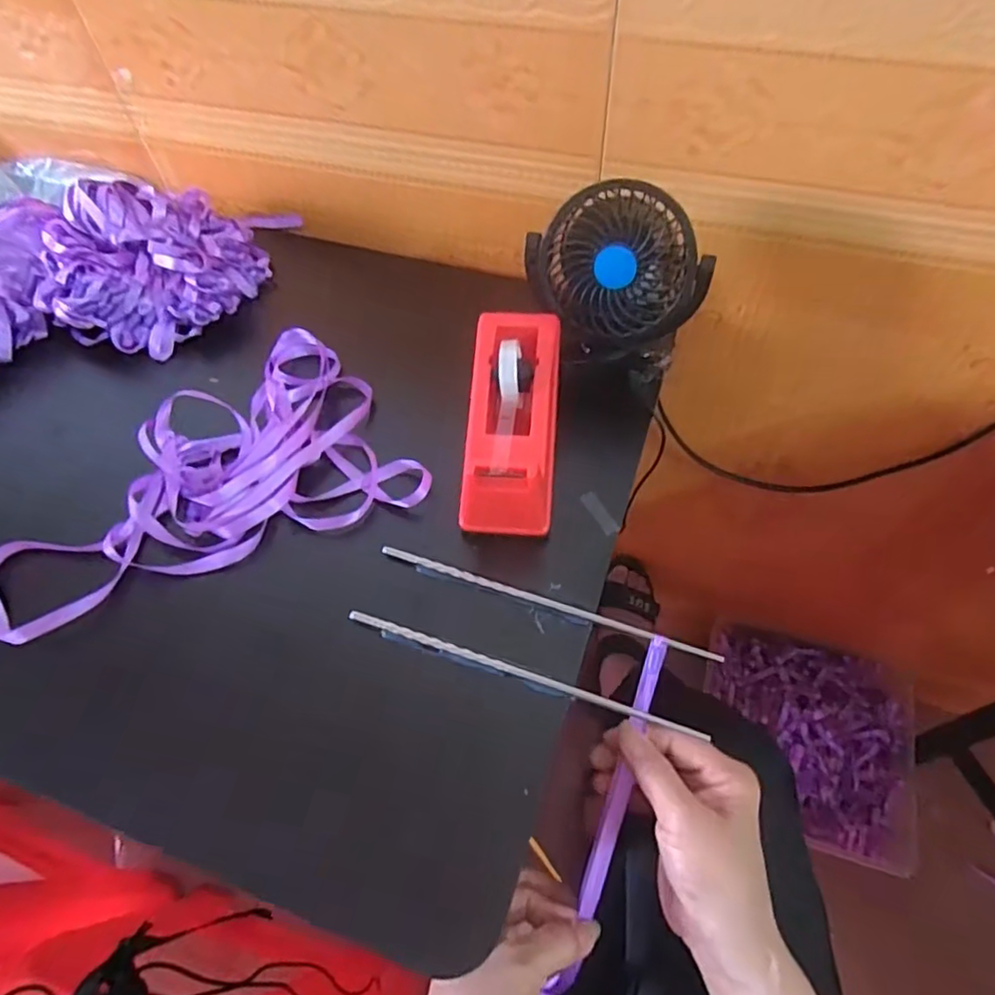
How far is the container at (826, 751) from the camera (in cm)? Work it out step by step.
Opposite edges: (717, 629), (908, 876)
Physical size ≈ 46.8 cm
Size in pixels = sqrt((908 - 717)^2 + (876 - 629)^2) = 312 px
Focal length ≈ 620 px
Distance = focal length * physical size / size in pixels = 620 * 46.8 / 312 = 93.0 cm
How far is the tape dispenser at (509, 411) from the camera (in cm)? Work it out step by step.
Opposite edges: (518, 313), (504, 535)
Physical size ≈ 15.5 cm
Size in pixels = sqrt((518 - 504)^2 + (535 - 313)^2) = 222 px
Distance = focal length * physical size / size in pixels = 620 * 15.5 / 222 = 43.3 cm
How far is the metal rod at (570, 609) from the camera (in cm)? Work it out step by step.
Opposite edges: (380, 549), (722, 658)
Physical size ≈ 23.0 cm
Size in pixels = sqrt((722 - 380)^2 + (658 - 549)^2) = 359 px
Distance = focal length * physical size / size in pixels = 620 * 23.0 / 359 = 39.7 cm
